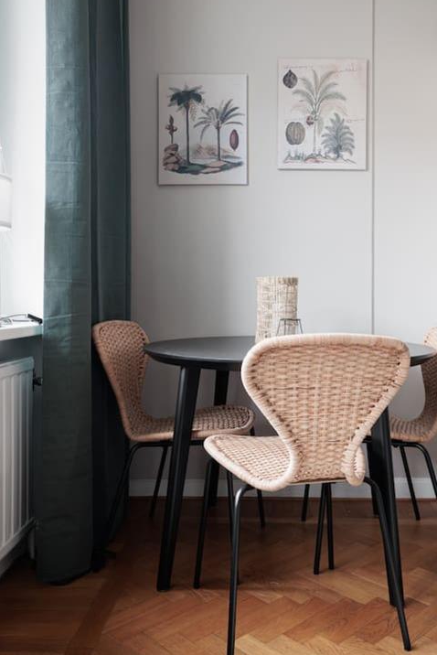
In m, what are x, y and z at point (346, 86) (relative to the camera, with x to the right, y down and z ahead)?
(0.61, -1.15, 2.73)

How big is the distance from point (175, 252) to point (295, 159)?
73cm

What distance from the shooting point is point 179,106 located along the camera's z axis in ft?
9.14

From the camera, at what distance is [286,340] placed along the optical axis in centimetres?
136

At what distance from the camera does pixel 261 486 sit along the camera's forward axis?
1532 mm

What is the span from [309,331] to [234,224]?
628 millimetres

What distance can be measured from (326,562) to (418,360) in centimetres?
84

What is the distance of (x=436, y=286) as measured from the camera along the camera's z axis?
2761mm

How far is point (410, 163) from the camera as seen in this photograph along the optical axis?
275 cm

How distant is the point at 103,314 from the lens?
2.36 meters

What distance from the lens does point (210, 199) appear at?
2.81 m

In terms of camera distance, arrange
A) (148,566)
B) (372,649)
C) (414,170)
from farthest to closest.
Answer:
(414,170)
(148,566)
(372,649)

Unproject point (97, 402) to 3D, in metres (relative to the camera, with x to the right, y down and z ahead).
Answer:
(-0.45, 0.28, 2.23)

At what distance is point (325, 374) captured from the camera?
4.65ft

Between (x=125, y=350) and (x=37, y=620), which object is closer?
(x=37, y=620)

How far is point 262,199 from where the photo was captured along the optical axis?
279cm

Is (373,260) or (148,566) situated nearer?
(148,566)

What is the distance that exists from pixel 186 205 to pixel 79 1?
1052 millimetres

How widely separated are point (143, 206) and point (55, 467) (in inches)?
53.9

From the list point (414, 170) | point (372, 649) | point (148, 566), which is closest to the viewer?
point (372, 649)

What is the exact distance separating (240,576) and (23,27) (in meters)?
2.07

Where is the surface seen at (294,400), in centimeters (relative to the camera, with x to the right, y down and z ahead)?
(19, 18, 144)

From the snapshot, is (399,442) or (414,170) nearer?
(399,442)
